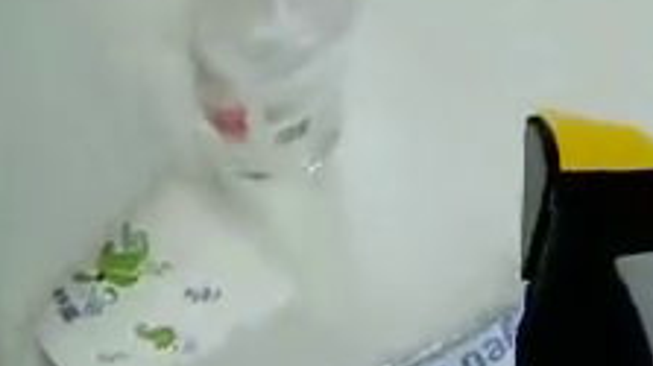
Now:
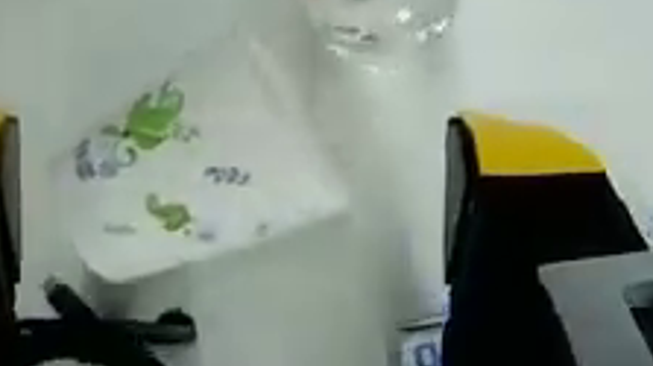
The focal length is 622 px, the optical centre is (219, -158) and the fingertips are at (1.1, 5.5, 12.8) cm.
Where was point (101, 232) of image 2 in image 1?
[94, 363]
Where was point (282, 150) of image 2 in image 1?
[244, 265]
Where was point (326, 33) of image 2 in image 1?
[226, 174]
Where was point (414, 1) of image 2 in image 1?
[315, 140]
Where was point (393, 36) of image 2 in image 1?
[287, 170]
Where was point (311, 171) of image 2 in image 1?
[269, 277]
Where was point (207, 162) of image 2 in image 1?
[182, 287]
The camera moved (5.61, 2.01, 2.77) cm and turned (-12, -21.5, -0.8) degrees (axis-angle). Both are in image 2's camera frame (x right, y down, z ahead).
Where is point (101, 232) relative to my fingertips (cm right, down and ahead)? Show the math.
Match in image 1: (94, 363)
Lens distortion: too large to triangulate
Depth ≈ 15.5 cm
Right of the camera ≈ -3.5 cm
Down from the camera ≈ 11.6 cm
From the fingertips = (right, down, depth) - fingertips = (-3.5, 11.6, 15.5) - (1.1, 5.5, 12.8) = (-4.6, 6.1, 2.7) cm
Between the fingers? no
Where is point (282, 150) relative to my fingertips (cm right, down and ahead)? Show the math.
Match in image 1: (244, 265)
Lens distortion: noticeable, but triangulation still works here
With the camera's turn undone = (244, 265) rotated by (12, 21.5, 0.8) degrees = (471, 123)
Shift in x = 471 - 282 = 189 px
Pixels from centre = 471 - 219 = 252 px
Depth = (focal length · move right - pixels from centre · move ahead) / shift = (622 · 5.61 - 252 · 2.77) / 189 = (3489.42 - 698.04) / 189 = 2791.38 / 189 = 14.8 cm
Right of the camera ≈ 1.7 cm
Down from the camera ≈ 8.1 cm
From the fingertips = (right, down, depth) - fingertips = (1.7, 8.1, 14.8) - (1.1, 5.5, 12.8) = (0.6, 2.6, 2.0) cm
Between the fingers? no
